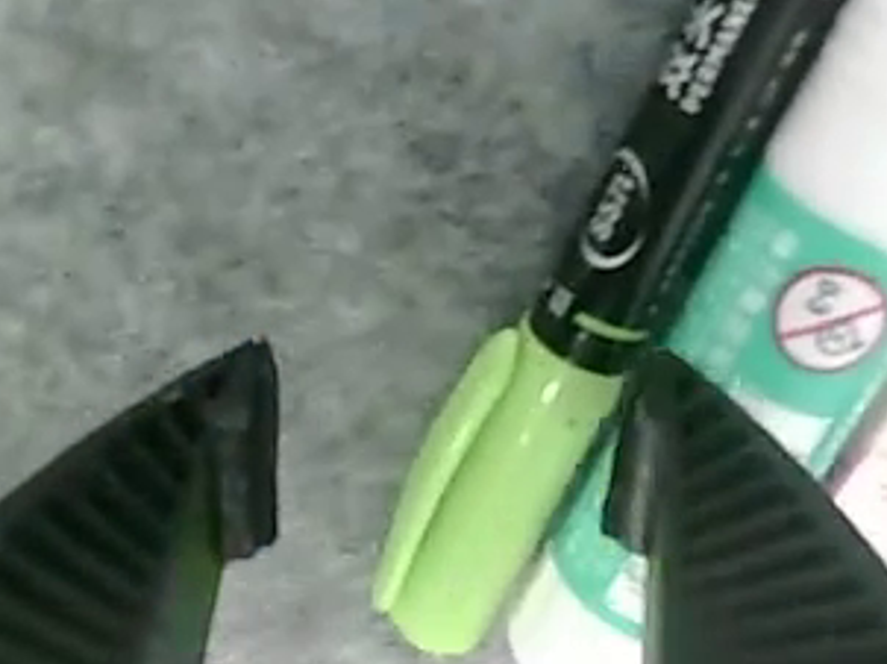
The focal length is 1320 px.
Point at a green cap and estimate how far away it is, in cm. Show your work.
Location: (512, 439)
Opposite edges: (418, 457), (548, 527)
Size in pixels = √((548 − 418)² + (527 − 457)²) = 148 px
Physical size ≈ 1.5 cm
Distance from the camera = focal length × physical size ÷ size in pixels = 1320 × 1.5 ÷ 148 = 13.4 cm
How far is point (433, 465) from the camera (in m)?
0.138
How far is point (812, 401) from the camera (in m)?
0.121
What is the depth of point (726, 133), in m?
0.120
